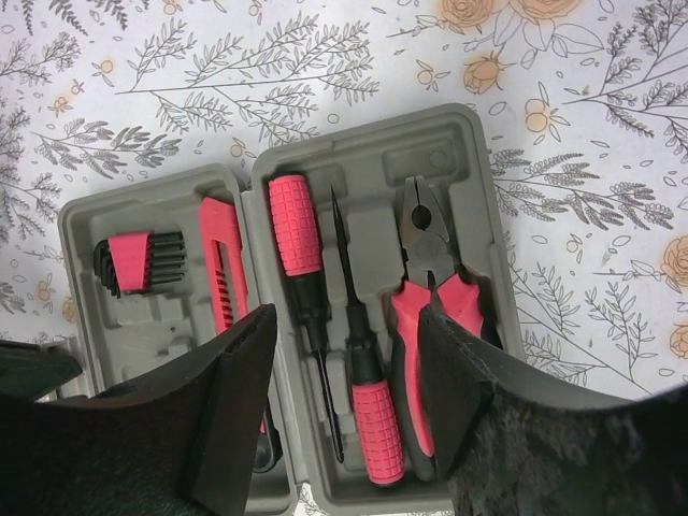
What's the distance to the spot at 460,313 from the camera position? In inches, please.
8.1
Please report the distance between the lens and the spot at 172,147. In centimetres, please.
26.1
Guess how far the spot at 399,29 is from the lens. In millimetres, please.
230
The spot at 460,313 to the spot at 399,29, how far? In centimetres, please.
15.7
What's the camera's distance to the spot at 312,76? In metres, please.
0.241
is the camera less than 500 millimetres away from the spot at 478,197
Yes.
